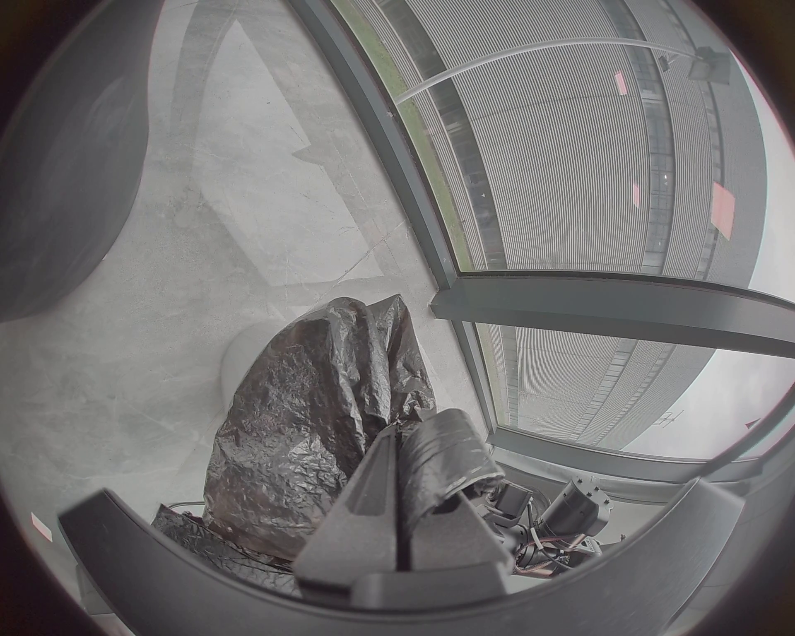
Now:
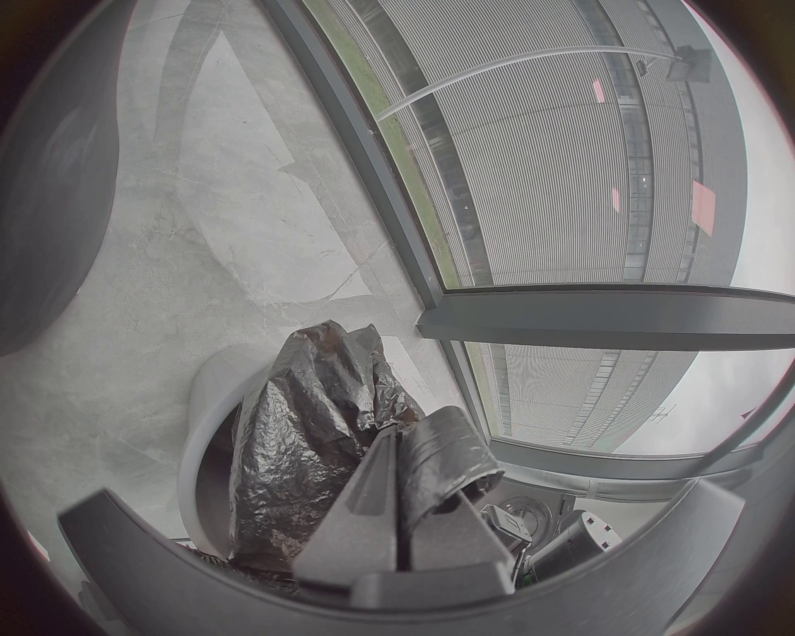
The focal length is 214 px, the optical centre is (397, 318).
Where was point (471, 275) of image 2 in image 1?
[485, 262]
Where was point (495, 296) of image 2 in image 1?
[509, 279]
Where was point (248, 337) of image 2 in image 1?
[269, 304]
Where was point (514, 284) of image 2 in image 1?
[529, 269]
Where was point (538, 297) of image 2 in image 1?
[551, 281]
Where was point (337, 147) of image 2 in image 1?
[357, 128]
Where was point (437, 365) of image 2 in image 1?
[449, 347]
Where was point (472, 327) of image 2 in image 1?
[485, 309]
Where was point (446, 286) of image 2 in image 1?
[460, 268]
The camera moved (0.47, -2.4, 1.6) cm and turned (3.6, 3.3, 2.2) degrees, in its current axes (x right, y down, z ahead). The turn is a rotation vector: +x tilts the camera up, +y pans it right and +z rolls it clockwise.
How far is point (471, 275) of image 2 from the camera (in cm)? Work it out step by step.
Match in image 1: (485, 262)
Lens distortion: small
Corrected for the turn = (485, 262) rotated by (-3.6, -3.3, -2.2) degrees = (468, 274)
Disparity in x = 468 − 471 = -3 px, too small to triangulate
Depth ≈ 55.8 cm
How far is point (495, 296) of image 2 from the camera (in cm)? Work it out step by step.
Match in image 1: (509, 279)
Lens distortion: too large to triangulate
Depth ≈ 54.9 cm
